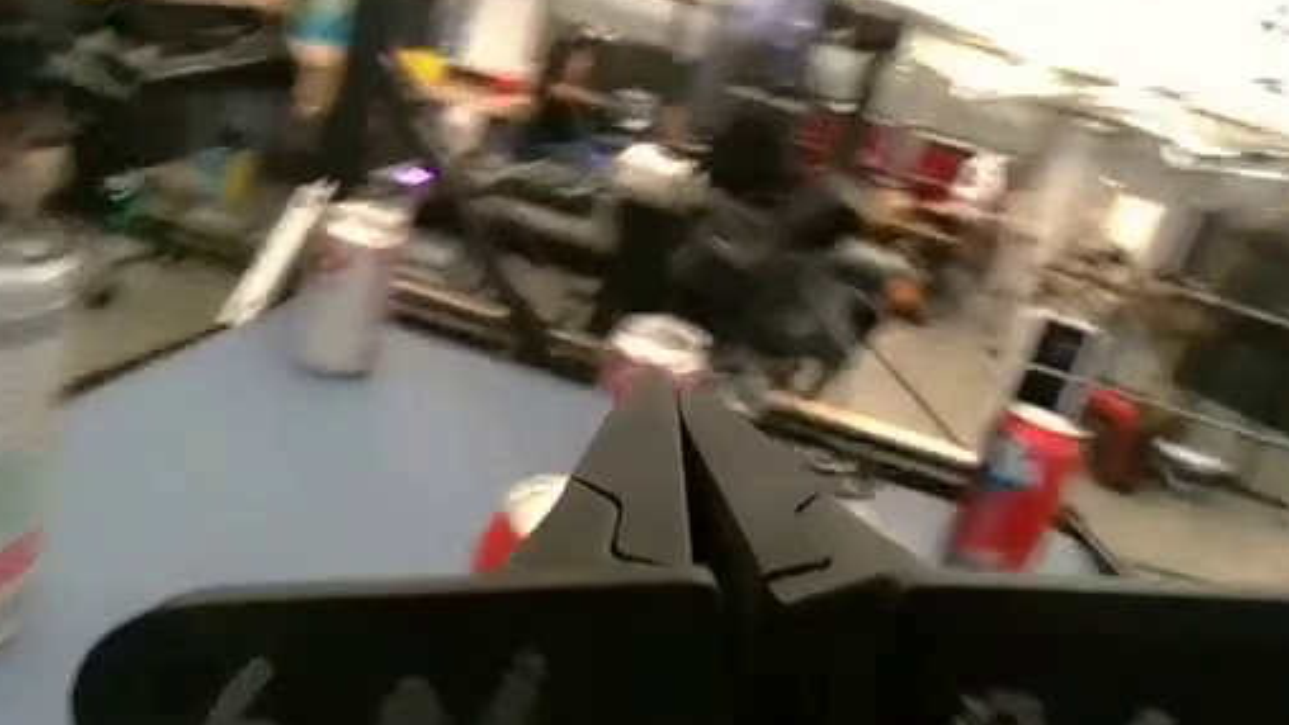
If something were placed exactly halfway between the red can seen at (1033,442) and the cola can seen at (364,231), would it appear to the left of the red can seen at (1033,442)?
yes
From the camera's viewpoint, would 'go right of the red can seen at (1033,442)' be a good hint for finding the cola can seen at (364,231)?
no
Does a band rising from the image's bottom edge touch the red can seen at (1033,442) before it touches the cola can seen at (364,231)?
yes
